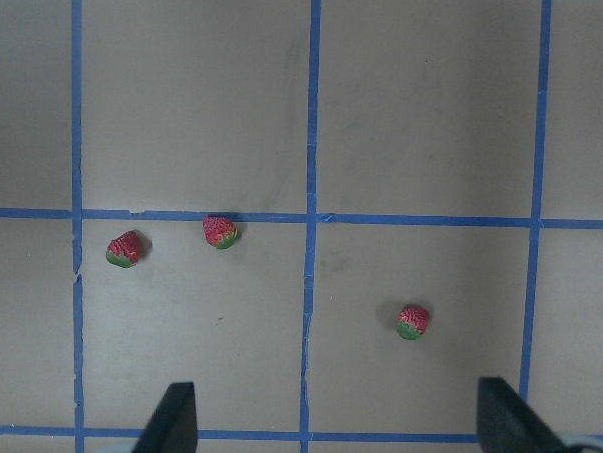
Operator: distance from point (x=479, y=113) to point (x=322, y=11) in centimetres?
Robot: I get 19.1 cm.
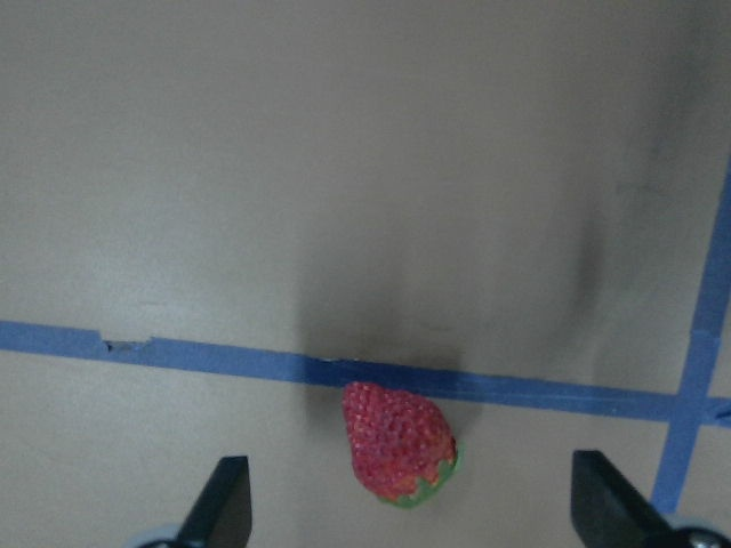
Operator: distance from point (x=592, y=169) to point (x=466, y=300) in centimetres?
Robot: I get 5.4 cm.
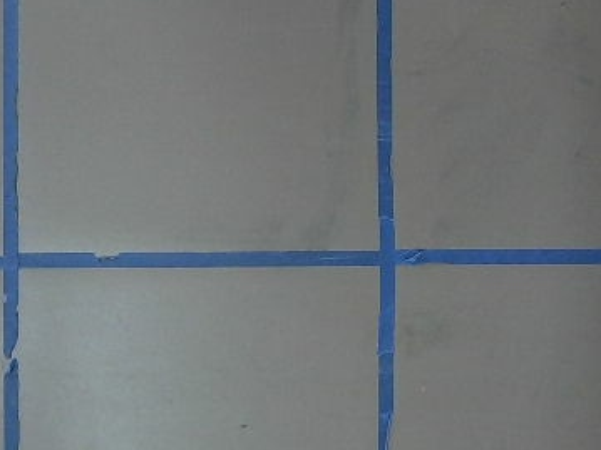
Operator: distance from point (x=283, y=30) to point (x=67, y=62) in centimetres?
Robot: I get 14.1 cm.
